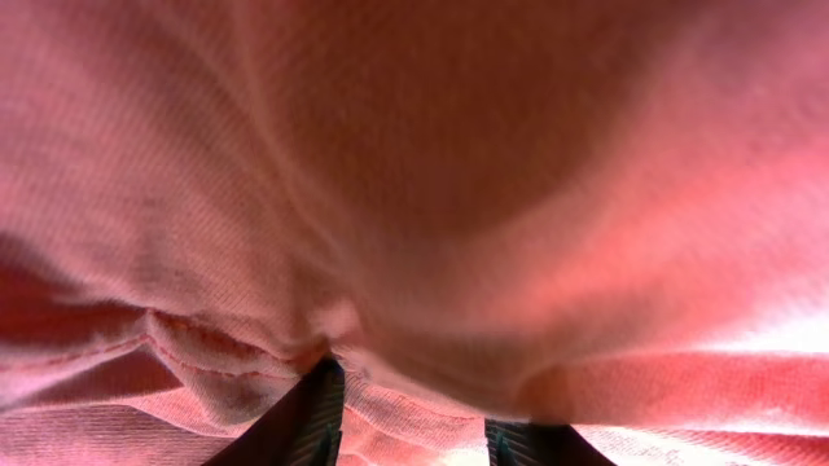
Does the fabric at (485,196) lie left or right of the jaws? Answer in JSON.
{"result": "right"}
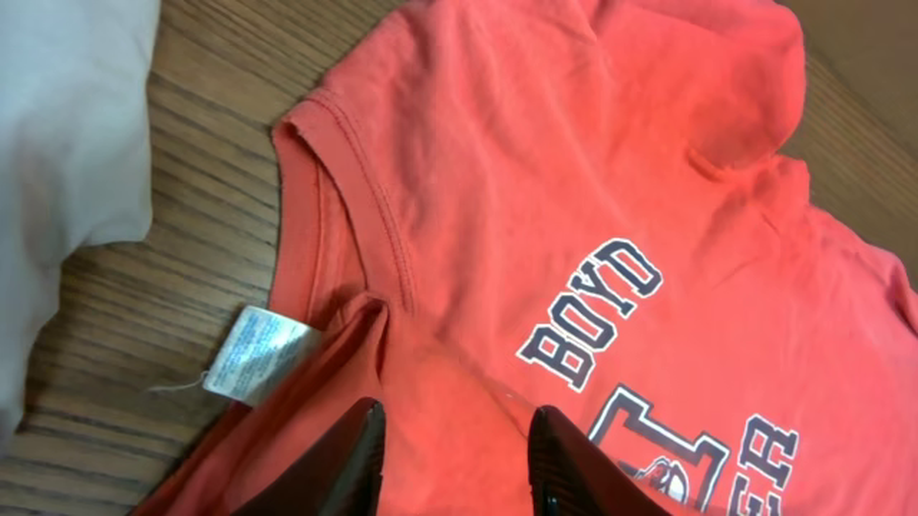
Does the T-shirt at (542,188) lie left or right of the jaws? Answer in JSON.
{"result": "right"}
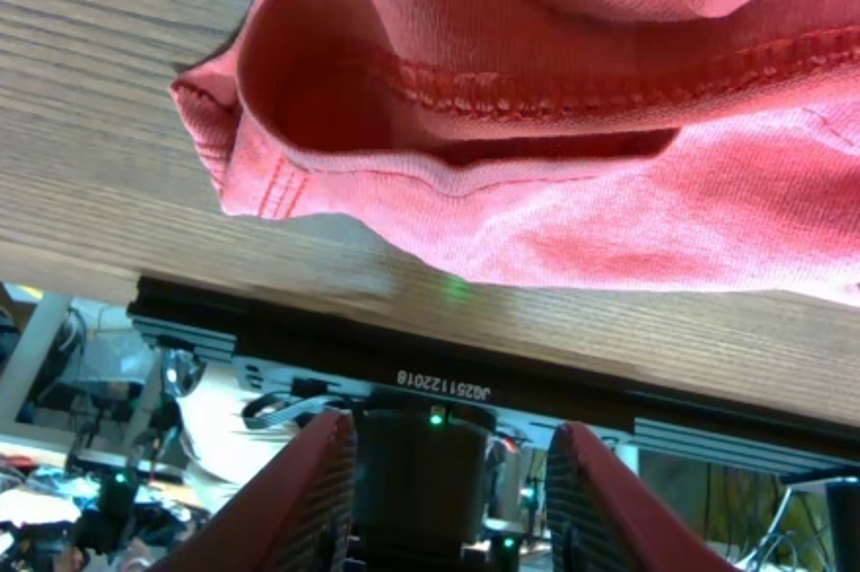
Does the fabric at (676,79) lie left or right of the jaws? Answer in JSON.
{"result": "right"}
